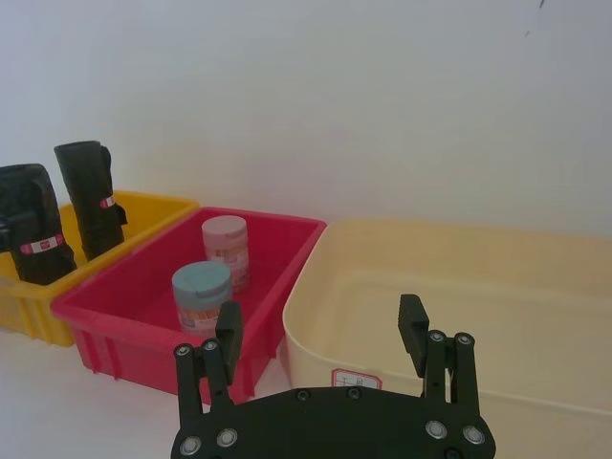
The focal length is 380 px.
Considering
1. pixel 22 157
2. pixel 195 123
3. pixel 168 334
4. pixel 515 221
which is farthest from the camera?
pixel 22 157

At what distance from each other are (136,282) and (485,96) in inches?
16.84

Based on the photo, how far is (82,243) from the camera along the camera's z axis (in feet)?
1.542

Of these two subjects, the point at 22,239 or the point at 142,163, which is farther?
the point at 142,163

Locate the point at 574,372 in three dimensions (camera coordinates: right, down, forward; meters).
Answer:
(0.244, 0.128, 0.336)

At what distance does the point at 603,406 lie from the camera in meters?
0.306

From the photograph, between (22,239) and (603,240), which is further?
(603,240)

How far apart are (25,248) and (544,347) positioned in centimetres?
50.4

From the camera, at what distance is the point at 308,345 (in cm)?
36.5

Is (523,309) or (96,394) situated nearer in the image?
(96,394)

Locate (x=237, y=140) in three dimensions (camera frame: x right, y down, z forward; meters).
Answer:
(-0.091, -0.125, 0.525)

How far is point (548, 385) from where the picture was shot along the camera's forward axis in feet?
1.061

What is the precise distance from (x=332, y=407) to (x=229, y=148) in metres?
0.471

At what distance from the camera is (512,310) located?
1.339 ft

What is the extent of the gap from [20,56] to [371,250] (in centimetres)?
60.1

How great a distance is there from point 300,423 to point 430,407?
0.038m

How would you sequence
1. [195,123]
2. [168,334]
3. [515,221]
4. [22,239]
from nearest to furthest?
[168,334] → [22,239] → [515,221] → [195,123]

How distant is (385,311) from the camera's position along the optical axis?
0.414 meters

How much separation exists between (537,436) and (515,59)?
0.355 metres

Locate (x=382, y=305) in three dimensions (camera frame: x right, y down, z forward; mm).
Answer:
(90, 85, 422)

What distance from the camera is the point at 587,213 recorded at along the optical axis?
0.429 metres

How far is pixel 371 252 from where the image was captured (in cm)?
46.4

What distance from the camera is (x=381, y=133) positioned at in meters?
0.461
